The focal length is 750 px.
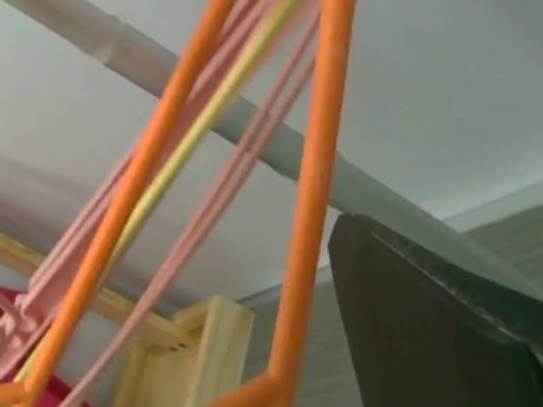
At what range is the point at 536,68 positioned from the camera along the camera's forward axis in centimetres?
54.5

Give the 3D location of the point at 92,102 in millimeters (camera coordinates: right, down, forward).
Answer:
(-170, -95, 685)

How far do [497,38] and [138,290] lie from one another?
57.2 cm

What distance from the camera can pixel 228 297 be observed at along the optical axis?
0.94m

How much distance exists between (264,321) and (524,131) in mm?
386

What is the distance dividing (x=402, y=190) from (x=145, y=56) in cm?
41.0

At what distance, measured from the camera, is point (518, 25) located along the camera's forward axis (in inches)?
20.40

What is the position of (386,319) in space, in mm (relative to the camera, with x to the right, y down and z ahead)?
(18, 18, 127)

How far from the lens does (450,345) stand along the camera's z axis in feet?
0.34

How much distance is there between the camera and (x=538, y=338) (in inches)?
3.59

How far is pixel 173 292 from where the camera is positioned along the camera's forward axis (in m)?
0.97

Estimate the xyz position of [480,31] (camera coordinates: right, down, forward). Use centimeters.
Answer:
(13.7, -11.7, 52.8)

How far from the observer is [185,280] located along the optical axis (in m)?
0.94

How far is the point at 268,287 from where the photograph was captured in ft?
2.95

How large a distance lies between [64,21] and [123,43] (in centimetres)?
2.7

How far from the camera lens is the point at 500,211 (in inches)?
25.61
